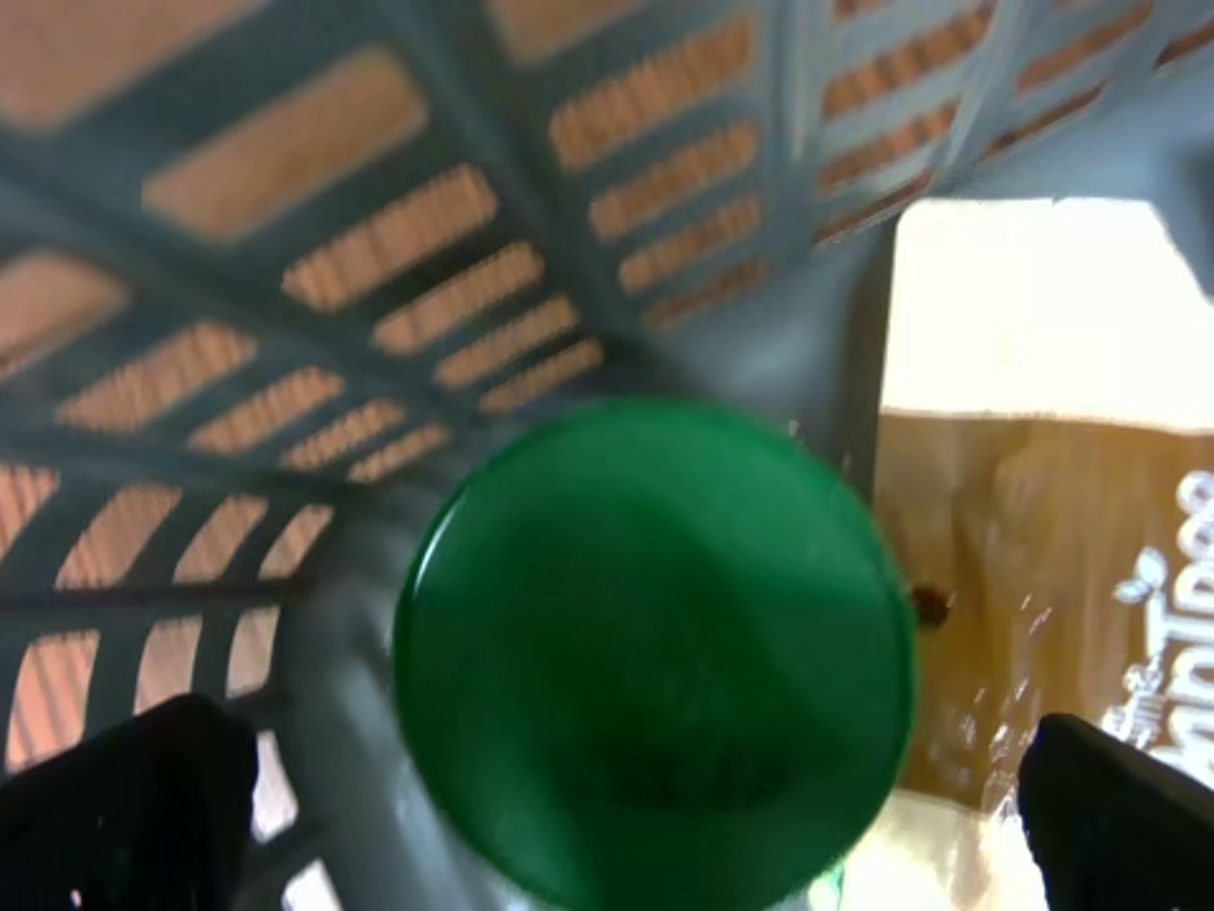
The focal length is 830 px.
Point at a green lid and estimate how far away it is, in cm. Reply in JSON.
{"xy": [658, 618], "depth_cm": 10.2}
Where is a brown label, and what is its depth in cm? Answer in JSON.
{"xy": [1096, 532], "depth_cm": 13.7}
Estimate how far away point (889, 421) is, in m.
0.156
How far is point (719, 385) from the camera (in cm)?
18.8
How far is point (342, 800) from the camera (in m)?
0.187
